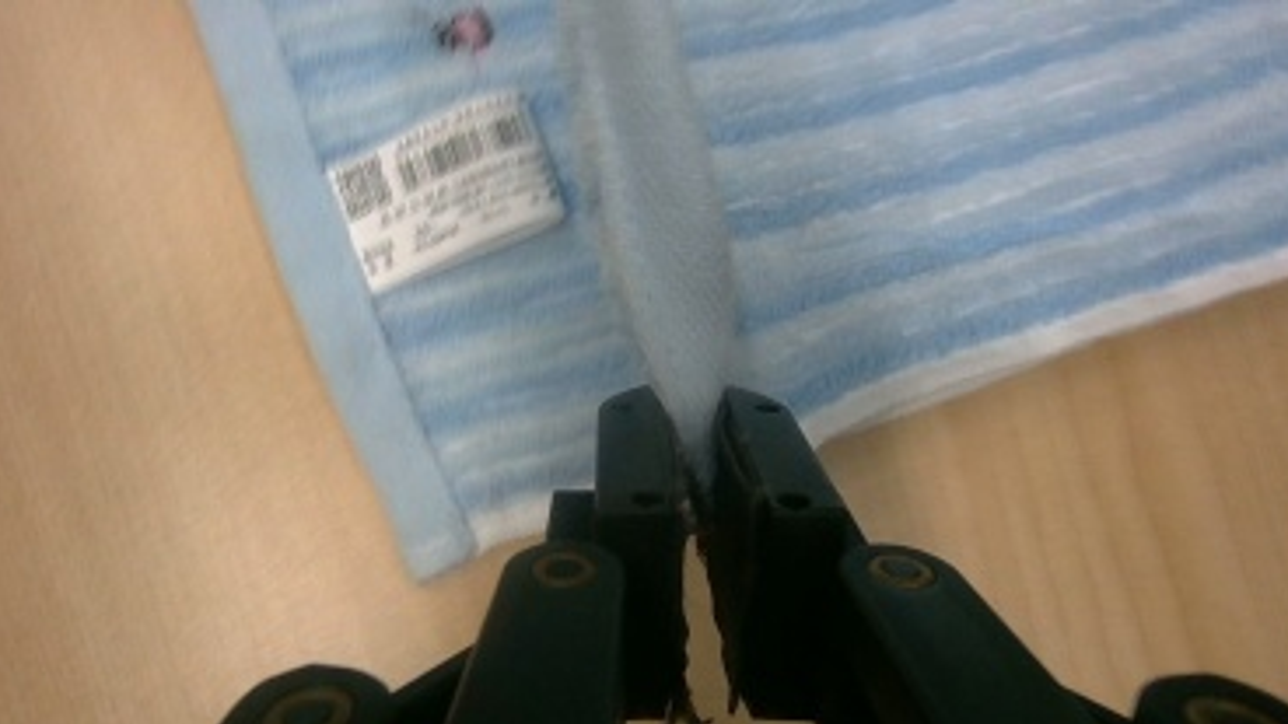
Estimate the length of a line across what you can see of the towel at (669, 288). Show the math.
Physical span ≈ 21.9 cm
Edges: (288, 288), (1247, 288)
Span in pixels = 1247 - 288 = 959 px
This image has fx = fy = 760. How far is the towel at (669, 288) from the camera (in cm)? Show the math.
Depth = focal length * physical span / span in pixels = 760 * 21.9 / 959 = 17.4 cm
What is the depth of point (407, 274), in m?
0.151
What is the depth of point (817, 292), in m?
0.165
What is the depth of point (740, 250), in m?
0.162
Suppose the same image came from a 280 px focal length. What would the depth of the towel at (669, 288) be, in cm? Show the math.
Depth = focal length * physical span / span in pixels = 280 * 21.9 / 959 = 6.4 cm
